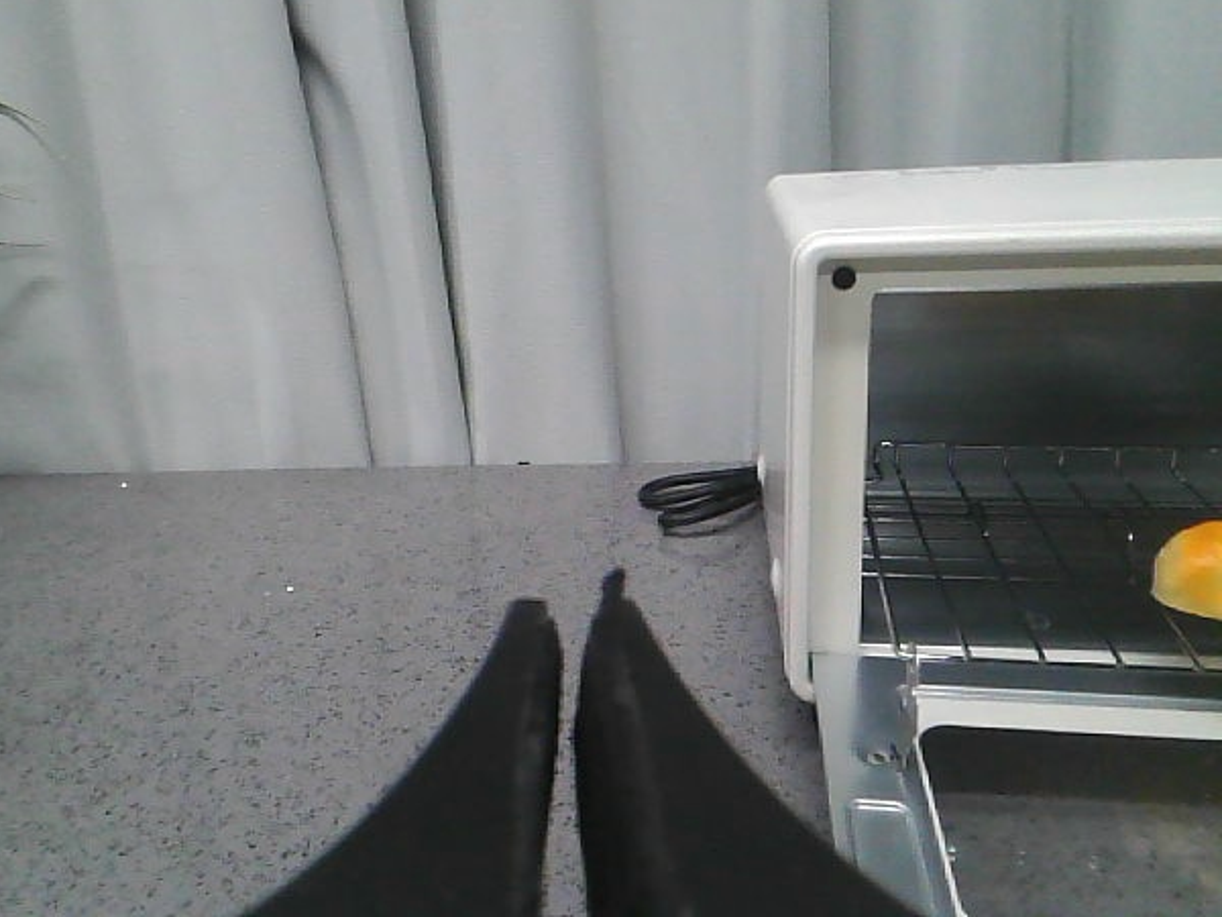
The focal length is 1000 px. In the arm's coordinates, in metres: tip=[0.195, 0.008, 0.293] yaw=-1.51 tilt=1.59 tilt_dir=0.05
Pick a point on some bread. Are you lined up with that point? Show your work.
Bread: at (1188, 565)
Spot straight below the gripper: below the picture
Gap right in the picture ≈ 0.199 m
Gap up in the picture ≈ 0.185 m
Picture right, in the arm's axes = (cos(yaw), sin(yaw)) = (cos(-1.51), sin(-1.51)) = (0.061, -0.998)
Picture up, in the arm's axes = (-sin(yaw), cos(yaw)) = (0.998, 0.061)
Move = gap right · picture right + gap up · picture up = 0.199 · (0.061, -0.998) + 0.185 · (0.998, 0.061) = (0.197, -0.187) m
Goal = tip + move = (0.195, 0.008) + (0.197, -0.187) = (0.392, -0.179) m
Length of the move = √(0.197² + (-0.187)²) = 0.272 m
Lined up (within 0.02 m)? 0.272 ≥ 0.02, so no
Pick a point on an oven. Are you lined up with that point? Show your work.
Oven: at (939, 581)
Spot straight below the gripper: below the picture
Gap right in the picture ≈ 0.169 m
Gap up in the picture ≈ 0.301 m
Picture right, in the arm's axes = (cos(yaw), sin(yaw)) = (cos(-1.51), sin(-1.51)) = (0.061, -0.998)
Picture up, in the arm's axes = (-sin(yaw), cos(yaw)) = (0.998, 0.061)
Move = gap right · picture right + gap up · picture up = 0.169 · (0.061, -0.998) + 0.301 · (0.998, 0.061) = (0.311, -0.150) m
Goal = tip + move = (0.195, 0.008) + (0.311, -0.150) = (0.506, -0.142) m
Length of the move = √(0.311² + (-0.150)²) = 0.345 m
Lined up (within 0.02 m)? 0.345 ≥ 0.02, so no
